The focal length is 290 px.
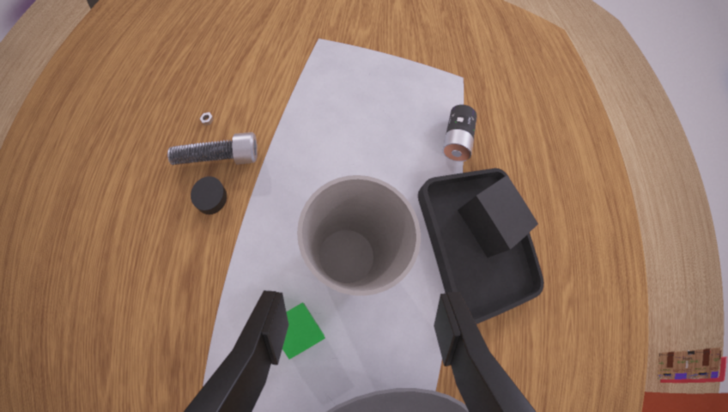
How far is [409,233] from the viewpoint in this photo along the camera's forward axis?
19.7 cm

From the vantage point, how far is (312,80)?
0.330 metres

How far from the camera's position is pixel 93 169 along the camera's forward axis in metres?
0.247

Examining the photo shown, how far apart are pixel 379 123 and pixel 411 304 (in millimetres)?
197

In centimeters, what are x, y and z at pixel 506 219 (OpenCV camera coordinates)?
(13.6, 1.3, 25.6)

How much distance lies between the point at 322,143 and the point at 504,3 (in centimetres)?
59.4

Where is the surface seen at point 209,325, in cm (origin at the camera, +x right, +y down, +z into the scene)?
(-13.9, 10.8, 22.4)

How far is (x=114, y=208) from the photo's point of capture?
0.240 meters

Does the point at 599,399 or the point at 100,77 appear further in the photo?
the point at 100,77

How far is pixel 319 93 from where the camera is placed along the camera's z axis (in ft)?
1.064

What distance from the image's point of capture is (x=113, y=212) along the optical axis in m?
0.238

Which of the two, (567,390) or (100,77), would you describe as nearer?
(567,390)

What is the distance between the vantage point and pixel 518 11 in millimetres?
515

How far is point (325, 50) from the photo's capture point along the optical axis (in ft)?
1.157

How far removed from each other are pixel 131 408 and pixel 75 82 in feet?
1.572

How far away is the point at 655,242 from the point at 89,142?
8.684ft

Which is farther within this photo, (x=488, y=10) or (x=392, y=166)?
(x=488, y=10)
